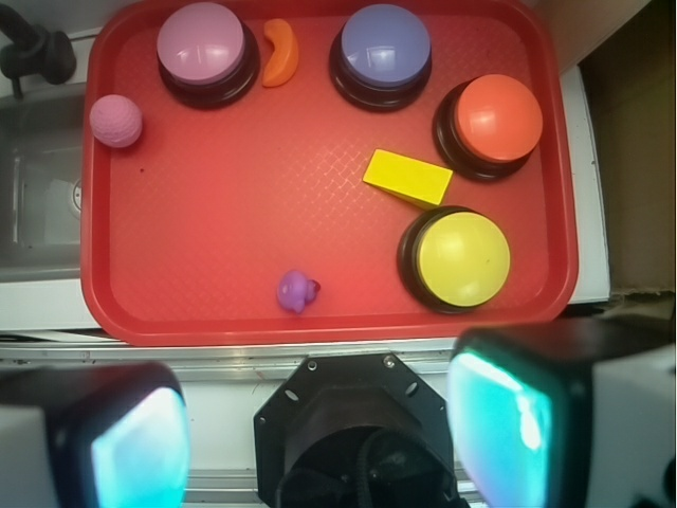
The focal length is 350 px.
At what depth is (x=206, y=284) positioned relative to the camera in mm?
285

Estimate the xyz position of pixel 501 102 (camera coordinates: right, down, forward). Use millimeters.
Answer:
(142, -124, 266)

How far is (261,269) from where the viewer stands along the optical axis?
0.940 feet

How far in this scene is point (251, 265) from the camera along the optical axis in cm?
28.6

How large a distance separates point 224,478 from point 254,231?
8.07 inches

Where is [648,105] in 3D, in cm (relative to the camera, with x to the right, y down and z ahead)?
(27.8, -13.0, 26.1)

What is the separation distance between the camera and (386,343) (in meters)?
0.281

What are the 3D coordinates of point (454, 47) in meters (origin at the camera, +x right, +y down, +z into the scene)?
(0.119, -0.190, 0.301)

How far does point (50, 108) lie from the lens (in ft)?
0.947

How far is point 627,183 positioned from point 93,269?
46.4 cm

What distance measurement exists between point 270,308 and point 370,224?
4.24 inches

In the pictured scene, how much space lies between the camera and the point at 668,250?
0.257 metres

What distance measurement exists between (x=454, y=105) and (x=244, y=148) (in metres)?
0.173

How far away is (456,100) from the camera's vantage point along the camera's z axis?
271 millimetres

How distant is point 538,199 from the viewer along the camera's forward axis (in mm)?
299

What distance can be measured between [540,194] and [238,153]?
0.264 metres

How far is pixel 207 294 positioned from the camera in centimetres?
28.4

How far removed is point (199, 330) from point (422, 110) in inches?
10.30
